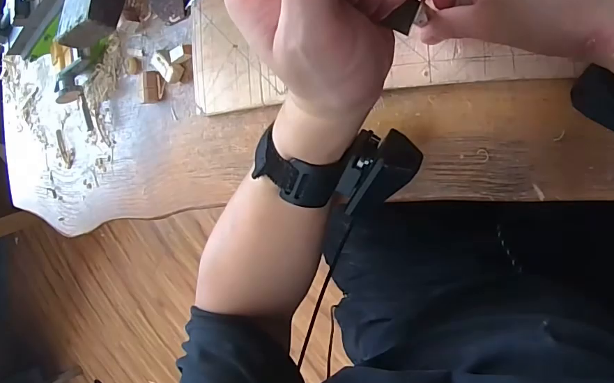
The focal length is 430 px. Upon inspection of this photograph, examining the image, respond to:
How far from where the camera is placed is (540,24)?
0.170 meters

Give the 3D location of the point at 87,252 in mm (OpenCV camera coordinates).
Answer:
(-1271, 322, 2187)

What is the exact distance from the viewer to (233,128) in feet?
1.287

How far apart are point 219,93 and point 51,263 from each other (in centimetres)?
292.6

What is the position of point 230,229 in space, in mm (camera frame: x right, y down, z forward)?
(-56, 27, 305)

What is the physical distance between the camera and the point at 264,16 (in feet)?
0.547

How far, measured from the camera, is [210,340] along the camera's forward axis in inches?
12.21

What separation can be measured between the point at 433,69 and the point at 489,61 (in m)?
0.039

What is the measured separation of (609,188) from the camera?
240 mm

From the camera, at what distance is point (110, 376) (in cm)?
259.4

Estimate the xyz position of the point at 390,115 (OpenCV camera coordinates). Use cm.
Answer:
(6.1, -5.7, 31.1)

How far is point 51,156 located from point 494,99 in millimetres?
647

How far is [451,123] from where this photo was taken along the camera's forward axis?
0.290 metres

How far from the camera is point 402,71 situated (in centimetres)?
29.0

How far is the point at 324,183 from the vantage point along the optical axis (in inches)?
10.38
